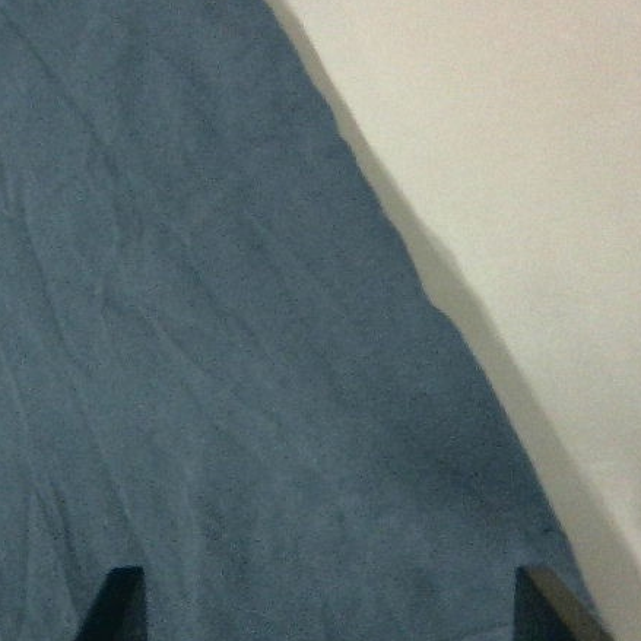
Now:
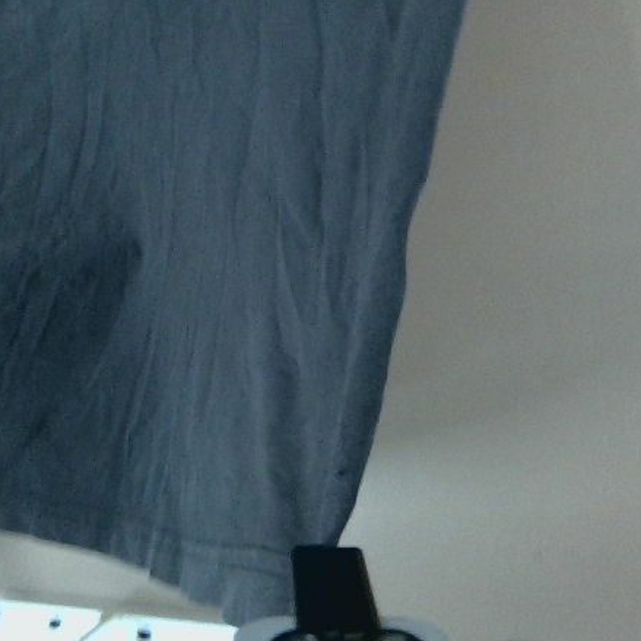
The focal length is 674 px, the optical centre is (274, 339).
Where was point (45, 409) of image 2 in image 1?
out of view
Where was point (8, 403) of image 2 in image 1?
out of view
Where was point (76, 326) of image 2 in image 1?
out of view
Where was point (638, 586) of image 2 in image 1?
out of view
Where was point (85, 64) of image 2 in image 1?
out of view
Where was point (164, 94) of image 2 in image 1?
out of view
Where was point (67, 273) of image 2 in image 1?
out of view
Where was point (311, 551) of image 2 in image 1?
on the gripper
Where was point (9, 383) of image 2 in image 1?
out of view
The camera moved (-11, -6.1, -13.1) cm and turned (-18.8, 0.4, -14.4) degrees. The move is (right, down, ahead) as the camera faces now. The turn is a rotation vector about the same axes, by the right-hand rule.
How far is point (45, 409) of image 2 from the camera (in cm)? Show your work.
In image 1: out of view, so can't triangulate
Depth by eye ≈ 33.7 cm
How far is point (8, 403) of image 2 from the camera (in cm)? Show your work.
In image 1: out of view, so can't triangulate
Depth by eye ≈ 34.0 cm
